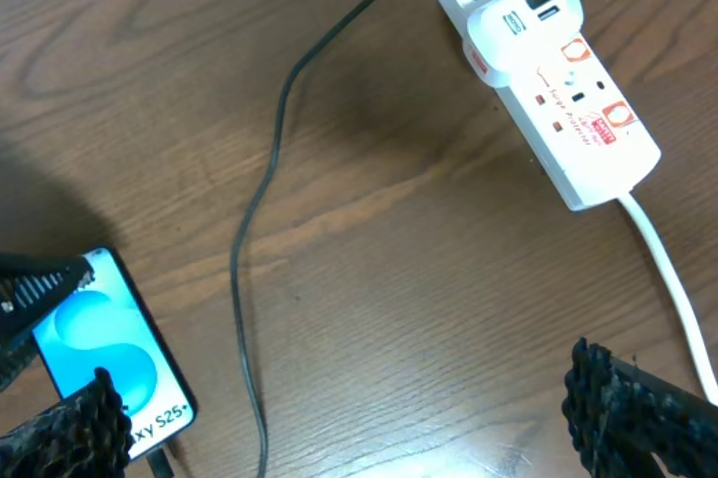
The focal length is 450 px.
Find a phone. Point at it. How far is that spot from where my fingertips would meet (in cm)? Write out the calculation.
Where the fingertips would meet: pixel (329, 408), depth ≈ 9.5 cm
Phone: pixel (97, 334), depth ≈ 34.2 cm
Forward = object depth - fingertip depth = 34.2 - 9.5 = 24.7 cm
Right of the fingertips ≈ -18.0 cm
Down from the fingertips ≈ 3.4 cm
Distance = sqrt(forward^2 + right^2 + down^2) = sqrt(24.7^2 + (-18.0)^2 + 3.4^2) = 30.8 cm
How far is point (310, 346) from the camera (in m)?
0.333
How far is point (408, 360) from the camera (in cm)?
32.3
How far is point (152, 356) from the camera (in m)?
0.340
